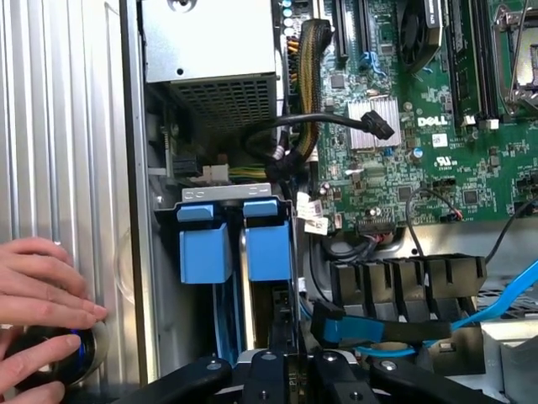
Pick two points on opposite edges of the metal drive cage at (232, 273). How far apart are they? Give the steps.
Actual size ≈ 5.7 cm
Edges: (181, 278), (295, 269)
Apparent size = √((295 - 181)² + (278 - 269)²) = 114 px
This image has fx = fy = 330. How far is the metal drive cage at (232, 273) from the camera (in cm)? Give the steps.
Distance from the camera = focal length × actual size / apparent size = 330 × 5.7 / 114 = 16.5 cm
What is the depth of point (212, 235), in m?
0.165
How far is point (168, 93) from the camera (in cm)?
17.2
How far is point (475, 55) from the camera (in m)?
0.272
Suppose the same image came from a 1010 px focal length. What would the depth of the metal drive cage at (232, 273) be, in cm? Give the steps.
Distance from the camera = focal length × actual size / apparent size = 1010 × 5.7 / 114 = 50.5 cm
